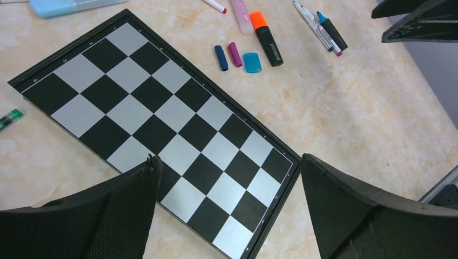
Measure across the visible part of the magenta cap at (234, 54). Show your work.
Actual size ~ 4.3 cm
Edge pixels: (230, 43), (239, 67)
Apparent size = sqrt((239 - 230)**2 + (67 - 43)**2) = 26 px
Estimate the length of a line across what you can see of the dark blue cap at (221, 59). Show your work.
Actual size ~ 4.3 cm
Edge pixels: (217, 45), (225, 70)
Apparent size = sqrt((225 - 217)**2 + (70 - 45)**2) = 26 px
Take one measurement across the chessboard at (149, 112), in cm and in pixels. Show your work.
Actual size ~ 31.3 cm
Edge pixels: (67, 46), (277, 214)
Apparent size = sqrt((277 - 67)**2 + (214 - 46)**2) = 269 px
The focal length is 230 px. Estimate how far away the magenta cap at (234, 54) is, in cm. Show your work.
Distance from the camera = focal length * actual size / apparent size = 230 * 4.3 / 26 = 38.0 cm
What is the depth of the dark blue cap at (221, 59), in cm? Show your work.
Distance from the camera = focal length * actual size / apparent size = 230 * 4.3 / 26 = 38.0 cm
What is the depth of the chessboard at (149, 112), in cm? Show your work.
Distance from the camera = focal length * actual size / apparent size = 230 * 31.3 / 269 = 26.8 cm
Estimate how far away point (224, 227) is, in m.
0.26
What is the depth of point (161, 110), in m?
0.28
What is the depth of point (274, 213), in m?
0.29
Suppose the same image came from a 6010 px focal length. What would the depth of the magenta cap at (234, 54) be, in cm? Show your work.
Distance from the camera = focal length * actual size / apparent size = 6010 * 4.3 / 26 = 994.0 cm
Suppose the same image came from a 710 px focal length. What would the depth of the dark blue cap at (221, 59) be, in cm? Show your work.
Distance from the camera = focal length * actual size / apparent size = 710 * 4.3 / 26 = 117.4 cm
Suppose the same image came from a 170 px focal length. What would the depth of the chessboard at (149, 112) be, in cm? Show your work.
Distance from the camera = focal length * actual size / apparent size = 170 * 31.3 / 269 = 19.8 cm
